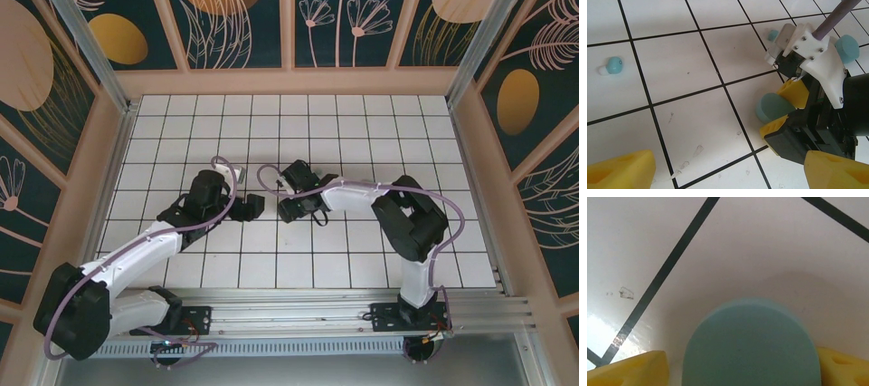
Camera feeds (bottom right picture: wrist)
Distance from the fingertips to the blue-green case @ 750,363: 2.4 cm.
